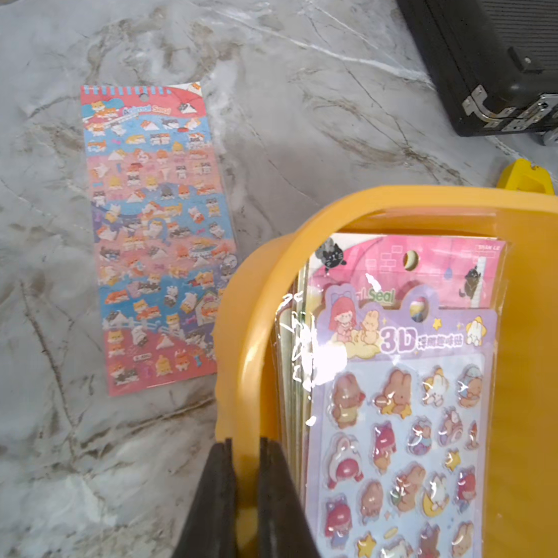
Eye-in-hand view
Guess the length of the red-and-blue sticker sheet. Give it in inches. Answer: 8.3
What's the actual width across the red-and-blue sticker sheet (inches)? Answer: 3.6
Need the farther of the storage box and the red-and-blue sticker sheet from the camera. Answer: red-and-blue sticker sheet
Give me the range from the camera to the black latched briefcase. Give it in inches. Answer: 12.0
